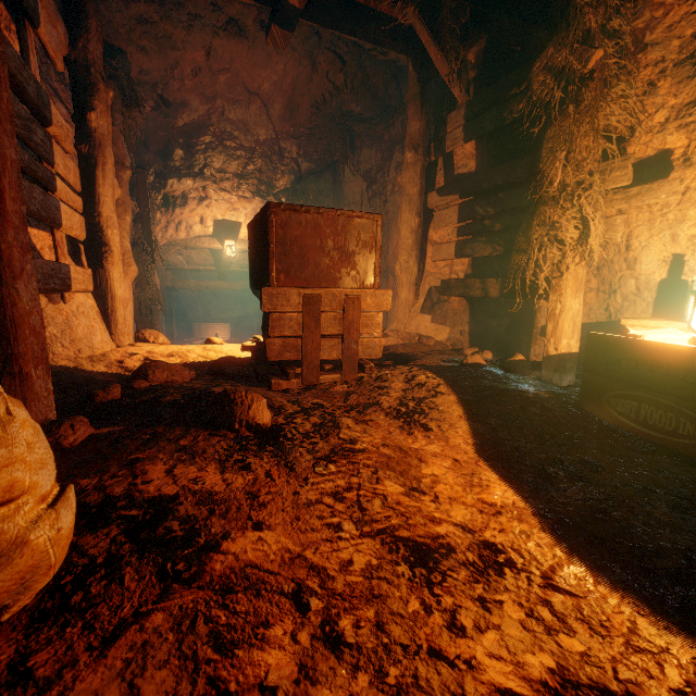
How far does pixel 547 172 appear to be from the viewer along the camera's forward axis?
3.25 m

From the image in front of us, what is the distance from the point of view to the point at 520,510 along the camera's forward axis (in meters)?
1.49

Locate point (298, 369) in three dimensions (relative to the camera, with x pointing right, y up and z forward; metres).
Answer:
(-0.47, -0.20, 3.32)

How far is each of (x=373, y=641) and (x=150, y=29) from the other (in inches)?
281

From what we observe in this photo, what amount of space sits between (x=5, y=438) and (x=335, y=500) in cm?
109

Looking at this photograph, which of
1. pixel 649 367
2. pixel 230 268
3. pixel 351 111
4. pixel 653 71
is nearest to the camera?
pixel 649 367

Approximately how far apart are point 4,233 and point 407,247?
4.75 m

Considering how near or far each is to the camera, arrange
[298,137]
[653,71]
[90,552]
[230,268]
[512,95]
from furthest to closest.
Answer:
[230,268], [298,137], [512,95], [653,71], [90,552]

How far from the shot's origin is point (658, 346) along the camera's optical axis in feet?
6.67

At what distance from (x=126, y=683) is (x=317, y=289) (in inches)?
98.2

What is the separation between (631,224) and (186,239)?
1022 cm

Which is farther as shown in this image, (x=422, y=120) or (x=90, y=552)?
(x=422, y=120)

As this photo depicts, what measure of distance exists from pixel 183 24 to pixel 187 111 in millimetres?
1461

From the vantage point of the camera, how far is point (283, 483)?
1.56 meters

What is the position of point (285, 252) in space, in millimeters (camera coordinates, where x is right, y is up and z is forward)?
(-520, 791, 2895)

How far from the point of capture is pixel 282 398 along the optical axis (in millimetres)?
2600

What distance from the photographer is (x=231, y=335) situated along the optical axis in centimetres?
1997

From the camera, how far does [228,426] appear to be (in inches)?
74.5

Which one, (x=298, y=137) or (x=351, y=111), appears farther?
(x=298, y=137)

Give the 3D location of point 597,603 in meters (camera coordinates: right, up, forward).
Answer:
(0.77, -0.79, 1.07)

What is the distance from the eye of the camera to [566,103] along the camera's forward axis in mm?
2984

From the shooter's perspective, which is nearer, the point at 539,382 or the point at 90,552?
the point at 90,552

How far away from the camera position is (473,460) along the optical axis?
1889 mm
